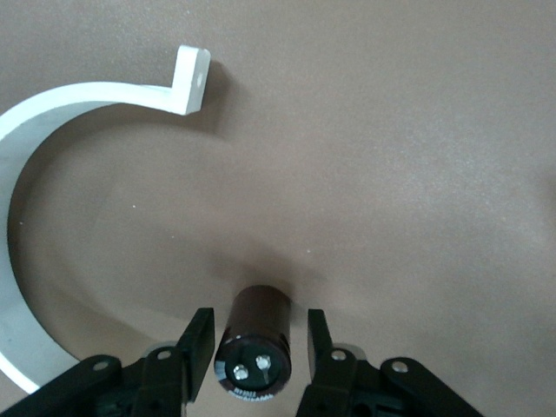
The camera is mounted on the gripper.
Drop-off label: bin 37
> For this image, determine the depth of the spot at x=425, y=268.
It's 16.1 cm away.
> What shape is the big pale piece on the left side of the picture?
It is a curved, C-shaped arc with a squared tab at its upper end.
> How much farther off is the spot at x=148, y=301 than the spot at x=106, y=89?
By about 4.2 cm.
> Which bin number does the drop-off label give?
Bin 37
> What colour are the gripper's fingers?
The gripper's fingers are black.
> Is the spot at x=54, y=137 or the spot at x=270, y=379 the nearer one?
That would be the spot at x=270, y=379.
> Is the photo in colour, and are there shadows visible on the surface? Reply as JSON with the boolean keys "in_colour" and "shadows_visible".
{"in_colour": true, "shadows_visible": true}
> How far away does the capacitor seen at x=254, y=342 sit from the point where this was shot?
Depth: 12.4 cm.
